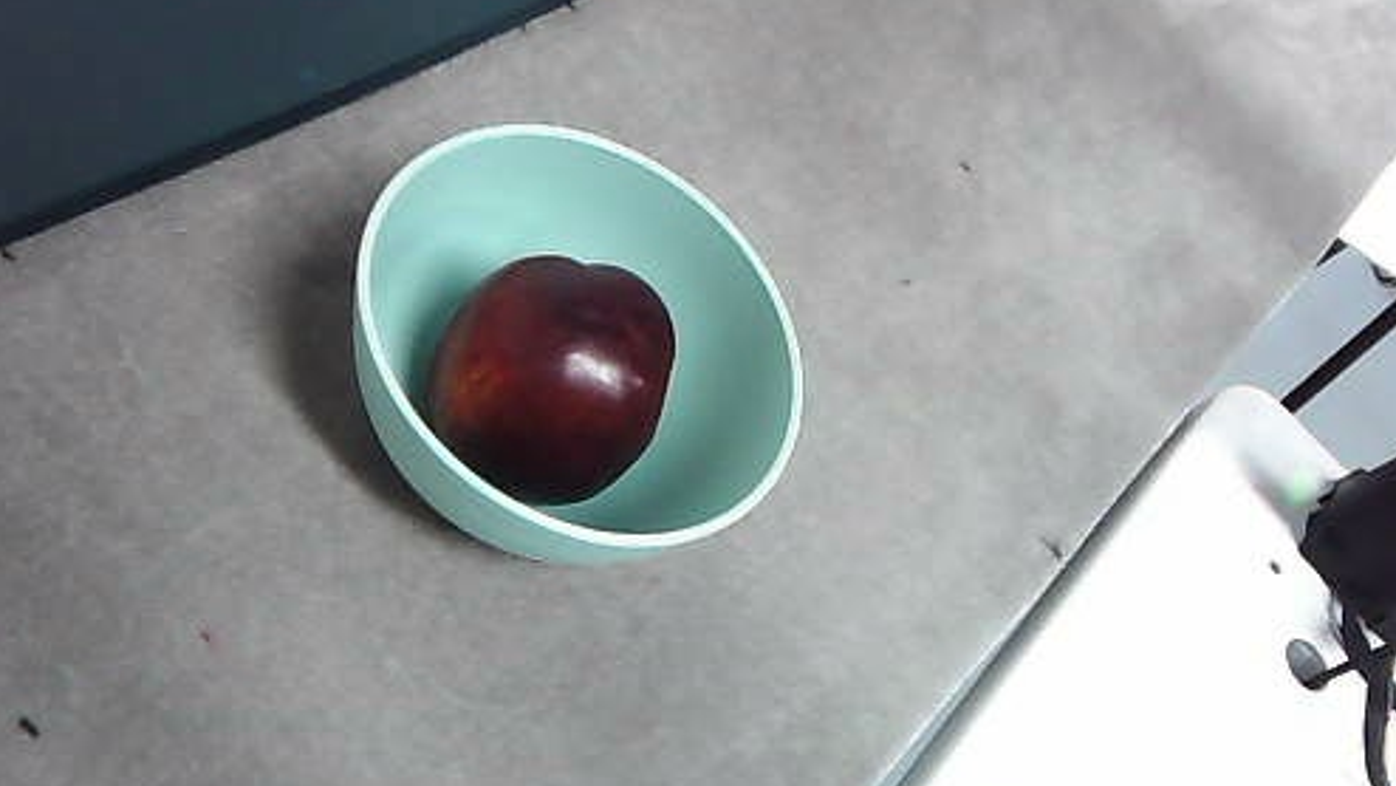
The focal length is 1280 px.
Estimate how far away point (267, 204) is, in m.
0.364
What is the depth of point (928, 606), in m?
0.404
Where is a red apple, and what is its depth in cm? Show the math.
Pixel: (555, 354)
Edges: (450, 323), (655, 426)
Size in the image = √((655 - 450)² + (426 - 323)²) = 229 px
Actual size ≈ 5.9 cm
Depth = focal length × actual size / size in the image = 1280 × 5.9 / 229 = 33.0 cm
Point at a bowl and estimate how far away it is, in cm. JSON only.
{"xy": [498, 196], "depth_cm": 35.1}
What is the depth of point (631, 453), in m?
0.334
